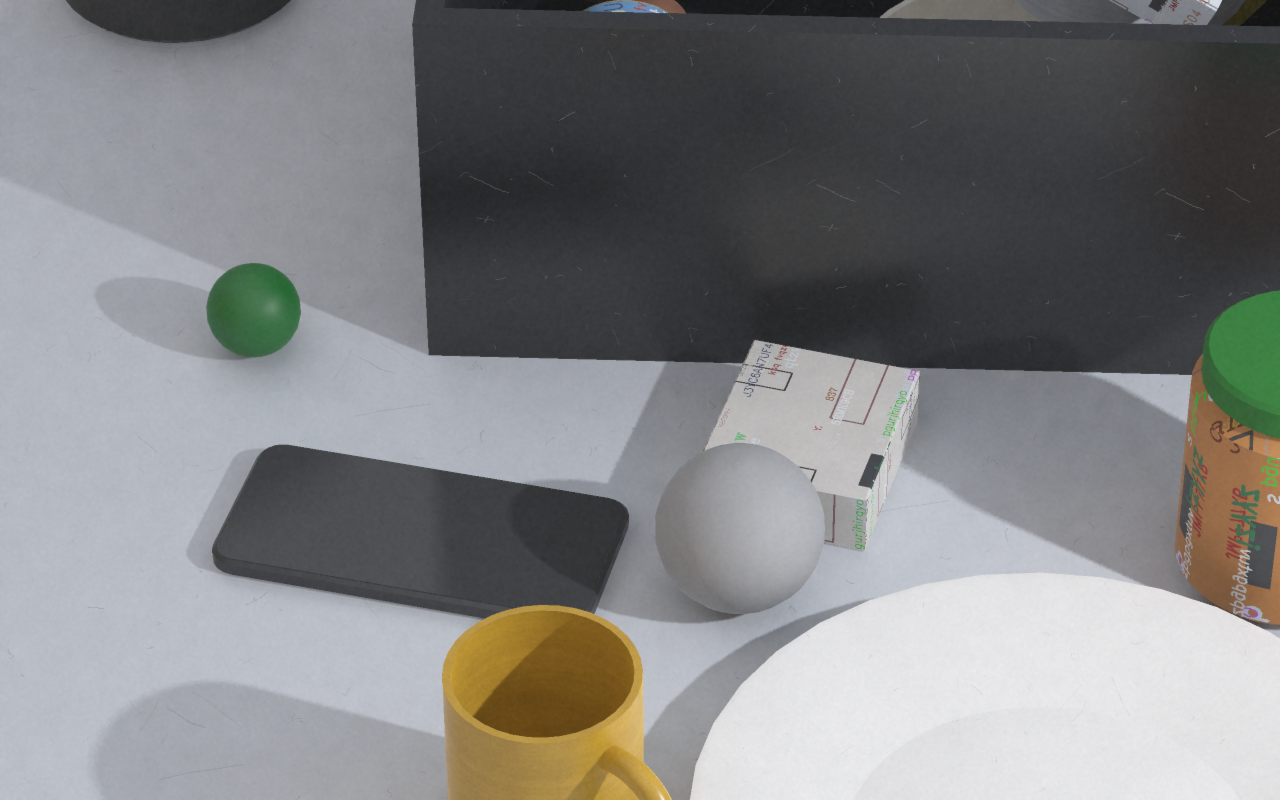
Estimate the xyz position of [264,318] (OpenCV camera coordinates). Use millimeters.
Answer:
(-157, -34, 1761)

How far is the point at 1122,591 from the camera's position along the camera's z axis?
163.9 cm

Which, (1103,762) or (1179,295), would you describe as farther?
(1179,295)

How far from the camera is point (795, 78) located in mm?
1686

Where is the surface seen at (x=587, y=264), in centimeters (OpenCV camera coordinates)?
(-2.2, -5.6, 175.1)

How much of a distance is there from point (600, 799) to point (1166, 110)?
1.261ft

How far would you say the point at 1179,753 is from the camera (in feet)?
5.231

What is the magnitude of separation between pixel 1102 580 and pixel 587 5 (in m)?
0.471

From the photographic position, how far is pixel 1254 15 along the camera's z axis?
1.972m

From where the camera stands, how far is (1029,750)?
1596mm

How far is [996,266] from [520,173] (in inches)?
7.89

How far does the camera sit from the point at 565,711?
1571mm

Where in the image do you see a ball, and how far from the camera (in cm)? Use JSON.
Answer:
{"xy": [253, 310], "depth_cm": 175.9}

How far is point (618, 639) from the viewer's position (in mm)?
1529

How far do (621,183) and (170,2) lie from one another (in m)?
0.320

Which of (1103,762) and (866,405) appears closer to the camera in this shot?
(1103,762)

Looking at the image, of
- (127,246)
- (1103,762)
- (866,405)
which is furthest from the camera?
(127,246)

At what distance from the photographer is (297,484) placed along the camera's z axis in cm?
171.1
